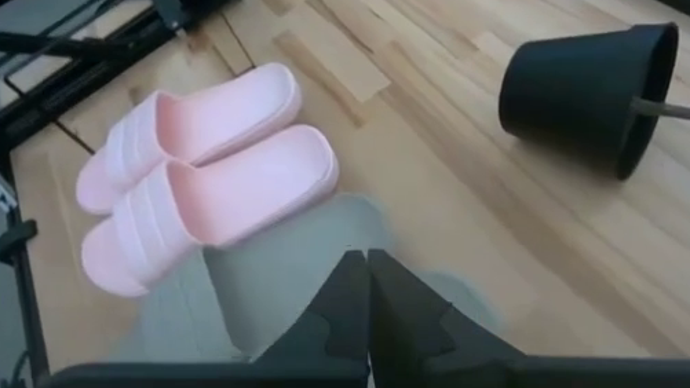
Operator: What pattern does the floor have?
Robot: Wood grain in planks
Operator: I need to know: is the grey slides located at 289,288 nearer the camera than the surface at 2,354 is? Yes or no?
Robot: yes
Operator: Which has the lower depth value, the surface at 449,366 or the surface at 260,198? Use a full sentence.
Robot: Between the surface at 449,366 and the surface at 260,198, the one that comes first in depth is the surface at 449,366.
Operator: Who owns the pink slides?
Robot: Can't tell from the photo
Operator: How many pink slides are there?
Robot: Two
